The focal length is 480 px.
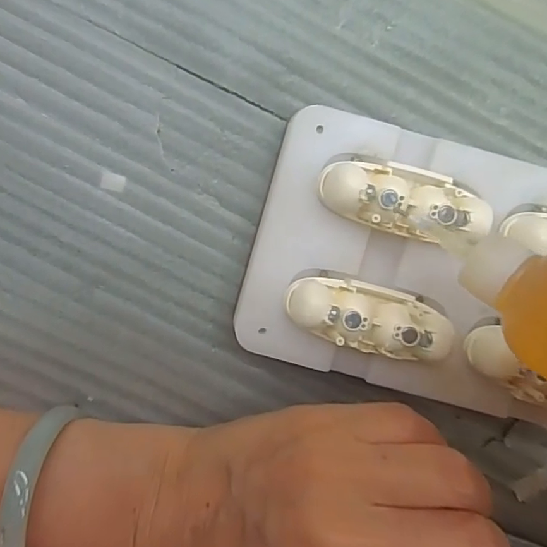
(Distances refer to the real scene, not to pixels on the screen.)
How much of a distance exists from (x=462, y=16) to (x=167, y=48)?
123 millimetres

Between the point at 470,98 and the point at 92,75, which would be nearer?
the point at 92,75

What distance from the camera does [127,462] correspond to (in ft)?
0.60

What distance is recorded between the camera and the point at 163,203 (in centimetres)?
19.6

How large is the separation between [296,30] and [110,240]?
0.12 metres

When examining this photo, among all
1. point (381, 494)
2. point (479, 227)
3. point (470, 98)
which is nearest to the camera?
point (381, 494)

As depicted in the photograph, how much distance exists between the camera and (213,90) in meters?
0.19

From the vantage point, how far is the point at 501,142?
0.698 feet

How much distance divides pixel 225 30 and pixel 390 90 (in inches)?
2.87

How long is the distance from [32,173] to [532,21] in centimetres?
21.9

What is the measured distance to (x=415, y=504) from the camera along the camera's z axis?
161 mm

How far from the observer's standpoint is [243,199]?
0.662 feet

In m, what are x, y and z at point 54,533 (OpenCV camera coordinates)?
(-0.073, 0.084, 0.166)

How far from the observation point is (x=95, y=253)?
7.65 inches

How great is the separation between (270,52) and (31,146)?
105 mm

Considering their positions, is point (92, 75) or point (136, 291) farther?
point (136, 291)

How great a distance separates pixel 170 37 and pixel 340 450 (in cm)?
16.1

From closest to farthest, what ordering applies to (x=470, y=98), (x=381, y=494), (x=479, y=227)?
(x=381, y=494)
(x=479, y=227)
(x=470, y=98)

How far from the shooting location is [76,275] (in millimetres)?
195

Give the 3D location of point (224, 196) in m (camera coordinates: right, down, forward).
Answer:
(-0.021, -0.034, 0.200)

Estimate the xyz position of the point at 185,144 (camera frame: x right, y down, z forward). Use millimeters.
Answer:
(-37, -55, 192)

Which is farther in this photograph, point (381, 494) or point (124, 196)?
point (124, 196)

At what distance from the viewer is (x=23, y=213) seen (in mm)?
186
